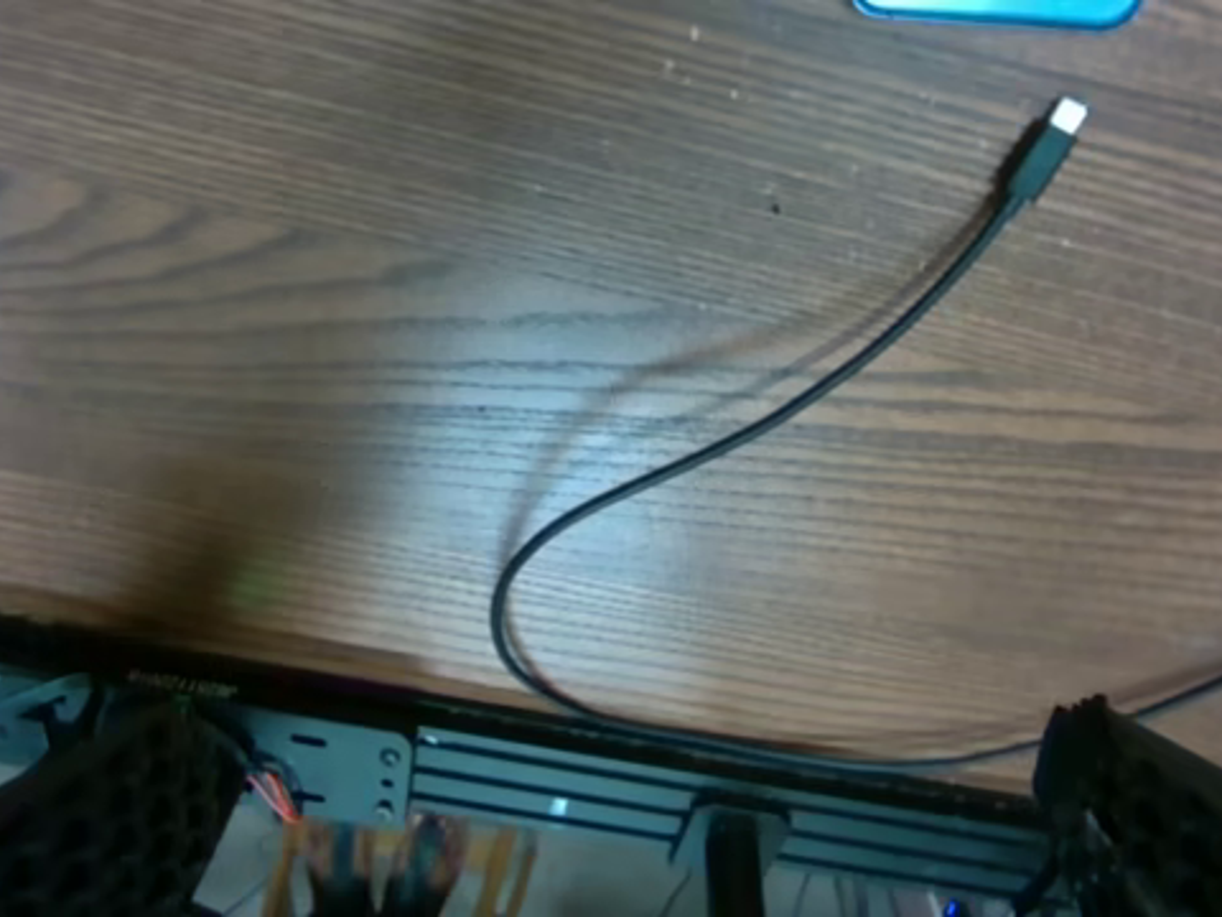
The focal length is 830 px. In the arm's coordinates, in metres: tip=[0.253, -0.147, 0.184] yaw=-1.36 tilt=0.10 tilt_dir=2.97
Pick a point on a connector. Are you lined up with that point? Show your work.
Connector: at (1047, 149)
Going straight down, the gripper lands at: (632, 249)
Gap right in the image: about 0.116 m
Gap up in the image: about 0.036 m
Image right, in the arm's axes = (cos(yaw), sin(yaw)) = (cos(-1.36), sin(-1.36)) = (0.209, -0.978)
Image up, in the arm's axes = (-sin(yaw), cos(yaw)) = (0.978, 0.209)
Move = gap right * image right + gap up * image up = 0.116 * (0.209, -0.978) + 0.036 * (0.978, 0.209) = (0.059, -0.106) m
Target = tip + move = (0.253, -0.147) + (0.059, -0.106) = (0.312, -0.253) m
Distance to move = sqrt(0.059^2 + (-0.106)^2) = 0.121 m
Lined up (within 0.02 m)? 0.121 >= 0.02, so no
